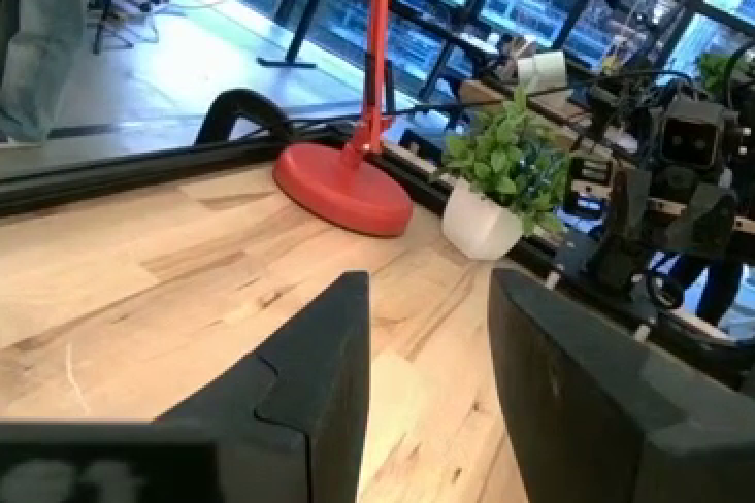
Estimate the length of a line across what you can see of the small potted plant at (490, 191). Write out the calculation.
Physical span ~ 14.2 cm
Opposite edges: (444, 221), (559, 148)
Span in pixels = sqrt((559 - 444)**2 + (221 - 148)**2) = 136 px
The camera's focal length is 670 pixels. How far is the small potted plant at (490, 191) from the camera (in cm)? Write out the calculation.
Depth = focal length * physical span / span in pixels = 670 * 14.2 / 136 = 70.0 cm
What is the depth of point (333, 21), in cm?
494.6
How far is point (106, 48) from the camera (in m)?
3.636
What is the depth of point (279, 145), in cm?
72.2
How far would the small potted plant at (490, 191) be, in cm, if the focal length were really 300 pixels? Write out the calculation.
Depth = focal length * physical span / span in pixels = 300 * 14.2 / 136 = 31.3 cm
